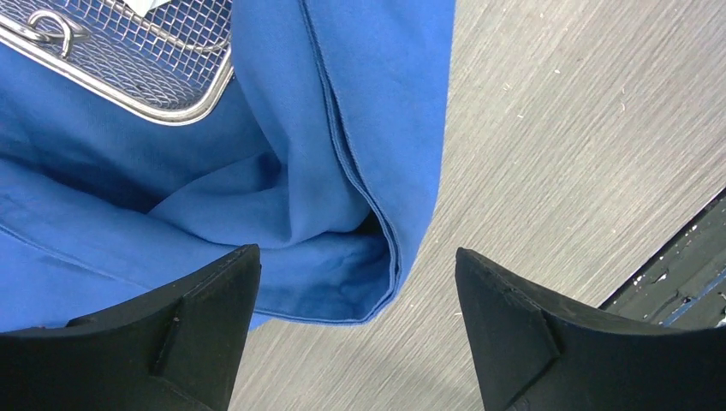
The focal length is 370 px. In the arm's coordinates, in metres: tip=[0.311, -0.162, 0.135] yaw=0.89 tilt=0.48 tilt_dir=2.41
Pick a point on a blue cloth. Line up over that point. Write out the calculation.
Blue cloth: at (137, 197)
Going straight down, the gripper lands at: (355, 208)
Offset right in the picture ≈ -0.144 m
Offset up in the picture ≈ -0.014 m, after correcting for the viewing angle (in raw pixels, the point is above the landing spot)
Picture right, in the arm's axes = (cos(yaw), sin(yaw)) = (cos(0.89), sin(0.89)) = (0.629, 0.777)
Picture up, in the arm's axes = (-sin(yaw), cos(yaw)) = (-0.777, 0.629)
Move = offset right * picture right + offset up * picture up = -0.144 * (0.629, 0.777) + (-0.014) * (-0.777, 0.629) = (-0.080, -0.121) m
New position = tip + move = (0.311, -0.162) + (-0.080, -0.121) = (0.231, -0.283) m
Distance to move = sqrt((-0.080)^2 + (-0.121)^2) = 0.145 m
Lined up before moving (within 0.02 m)? 0.145 >= 0.02, so no
